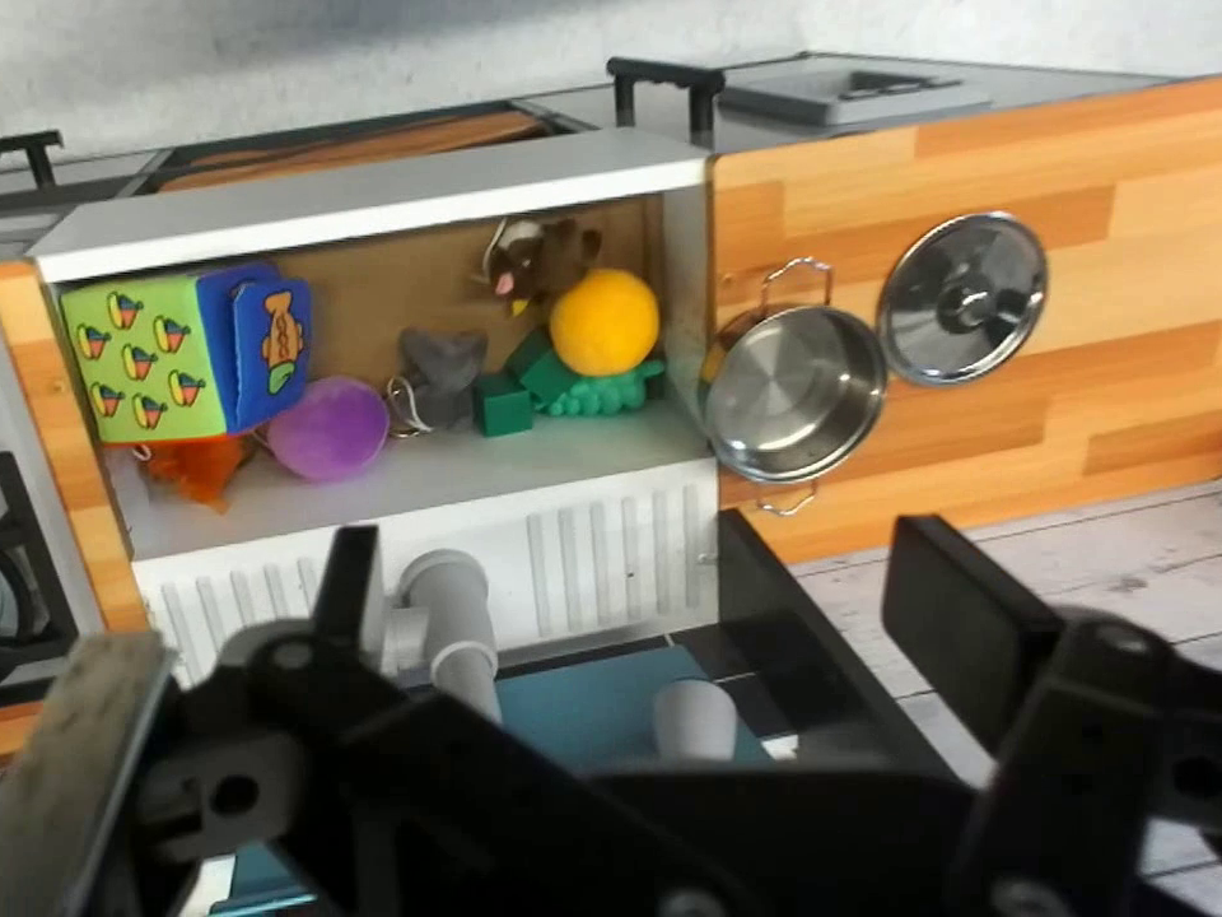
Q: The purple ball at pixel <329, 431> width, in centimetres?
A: 6.8 centimetres
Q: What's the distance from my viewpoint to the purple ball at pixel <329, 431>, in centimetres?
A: 53.0 centimetres
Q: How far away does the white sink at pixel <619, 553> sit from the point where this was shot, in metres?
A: 0.533 metres
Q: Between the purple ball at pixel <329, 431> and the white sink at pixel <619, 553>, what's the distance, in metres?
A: 0.179 metres
